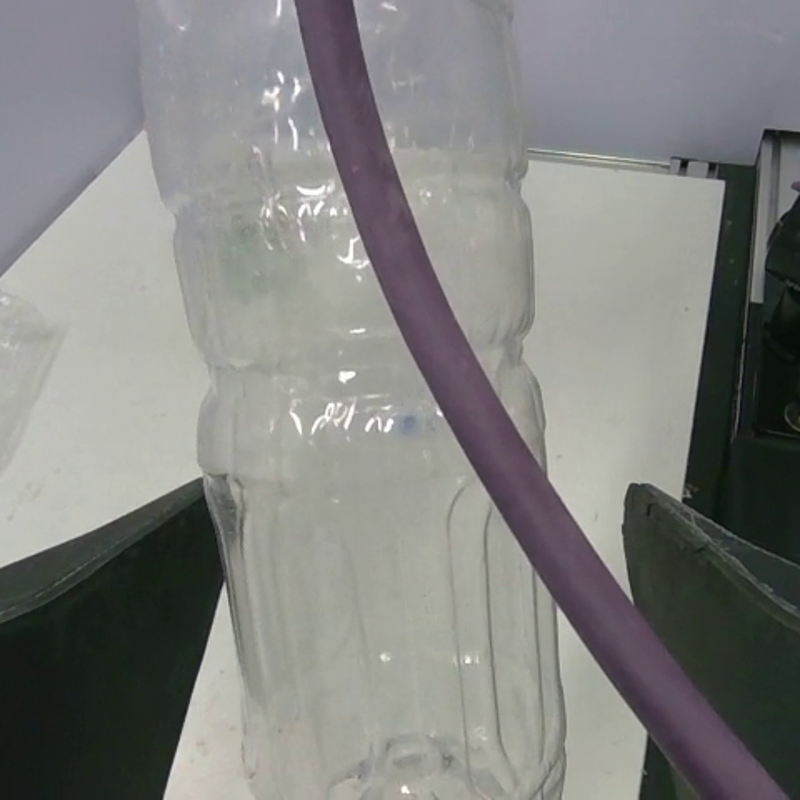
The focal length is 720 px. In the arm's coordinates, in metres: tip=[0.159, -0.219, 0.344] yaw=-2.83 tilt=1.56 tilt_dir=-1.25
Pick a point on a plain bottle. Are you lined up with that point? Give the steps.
Plain bottle: at (389, 595)
Spot straight below the gripper: (426, 490)
Error right in the picture ≈ -0.003 m
Error up in the picture ≈ -0.031 m
Picture right, in the arm's axes = (cos(yaw), sin(yaw)) = (cos(-2.83), sin(-2.83)) = (-0.952, -0.307)
Picture up, in the arm's axes = (-sin(yaw), cos(yaw)) = (0.307, -0.952)
Move = error right × picture right + error up × picture up = -0.003 × (-0.952, -0.307) + (-0.031) × (0.307, -0.952) = (-0.007, 0.030) m
Target = tip + move = (0.159, -0.219) + (-0.007, 0.030) = (0.152, -0.189) m
Length of the move = √((-0.007)² + 0.030²) = 0.031 m
Lined up (within 0.02 m)? 0.031 ≥ 0.02, so no
